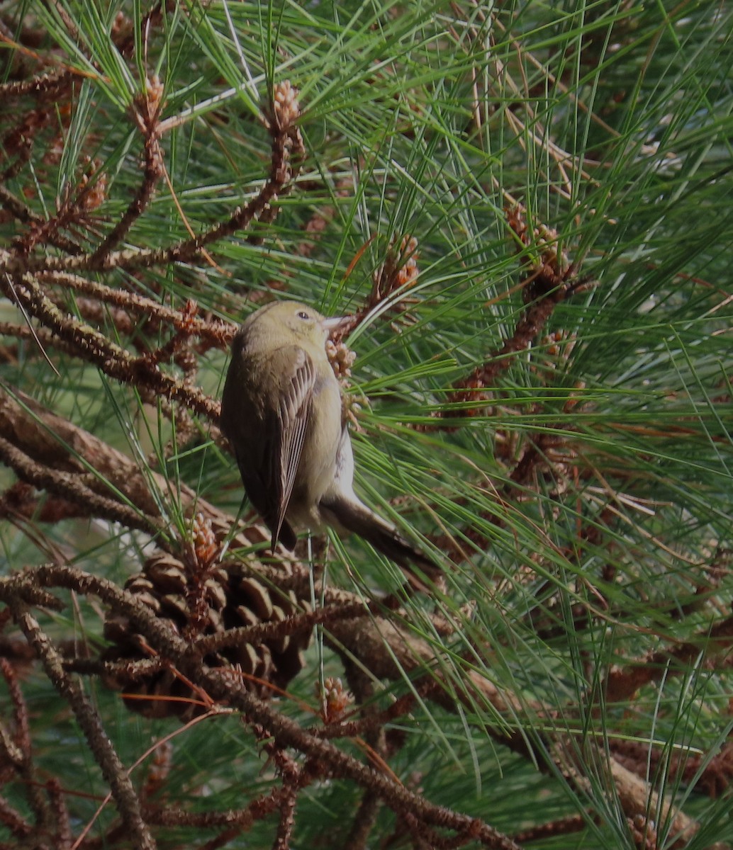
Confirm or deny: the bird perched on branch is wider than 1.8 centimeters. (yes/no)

yes

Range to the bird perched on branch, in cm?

51.9 centimeters

